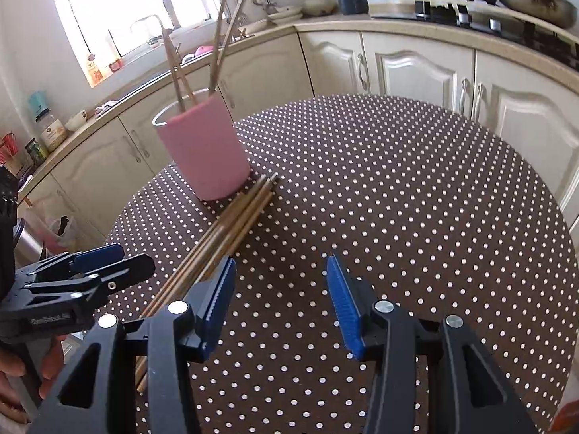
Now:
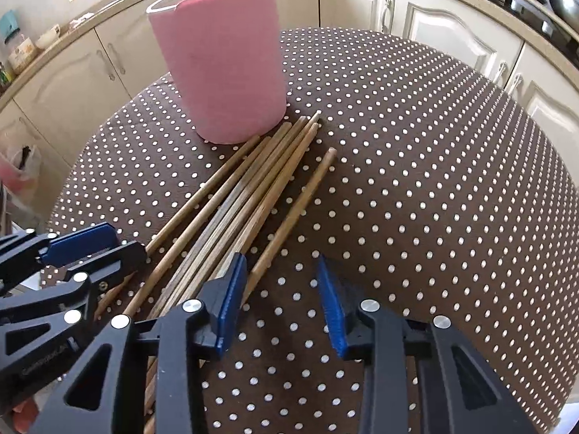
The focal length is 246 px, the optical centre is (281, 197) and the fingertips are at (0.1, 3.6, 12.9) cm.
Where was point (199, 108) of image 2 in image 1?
[193, 179]
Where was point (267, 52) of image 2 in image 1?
[228, 141]
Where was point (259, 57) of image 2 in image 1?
[223, 145]
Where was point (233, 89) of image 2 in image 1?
[207, 164]
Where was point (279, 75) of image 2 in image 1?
[241, 153]
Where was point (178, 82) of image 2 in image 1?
[177, 163]
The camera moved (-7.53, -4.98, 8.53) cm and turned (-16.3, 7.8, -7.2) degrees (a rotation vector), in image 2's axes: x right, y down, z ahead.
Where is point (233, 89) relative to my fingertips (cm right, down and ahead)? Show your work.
Match in image 1: (207, 164)
Lens distortion: small
Without the rotation = (207, 164) rotated by (16.3, -7.8, 7.2) degrees = (170, 71)
Parallax in x = 170 - 233 = -63 px
Pixels from centre = 170 - 281 = -111 px
Depth = (focal length · move right - pixels from centre · move ahead) / parallax = (246 · (-7.53) - (-111) · 8.53) / (-63) = (-1852.38 - (-946.83)) / (-63) = -905.55 / (-63) = 14.4 cm
Right of the camera ≈ -3.0 cm
Down from the camera ≈ -6.9 cm
From the fingertips = (right, down, depth) - fingertips = (-3.0, -6.9, 14.4) - (0.1, 3.6, 12.9) = (-3.1, -10.5, 1.5) cm
Would closing now pinch that exact spot? no
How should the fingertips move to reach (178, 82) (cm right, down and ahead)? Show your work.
Match in image 1: (177, 163)
Lens distortion: noticeable, but triangulation still works here
Without the rotation = (177, 163) rotated by (16.3, -7.8, 7.2) degrees = (133, 63)
Parallax in x = 133 - 178 = -45 px
Pixels from centre = 133 - 281 = -148 px
Depth = (focal length · move right - pixels from centre · move ahead) / parallax = (246 · (-7.53) - (-148) · 8.53) / (-45) = (-1852.38 - (-1262.44)) / (-45) = -589.94 / (-45) = 13.1 cm
Right of the camera ≈ -6.4 cm
Down from the camera ≈ -7.1 cm
From the fingertips = (right, down, depth) - fingertips = (-6.4, -7.1, 13.1) - (0.1, 3.6, 12.9) = (-6.5, -10.7, 0.2) cm
Would closing now pinch that exact spot? no
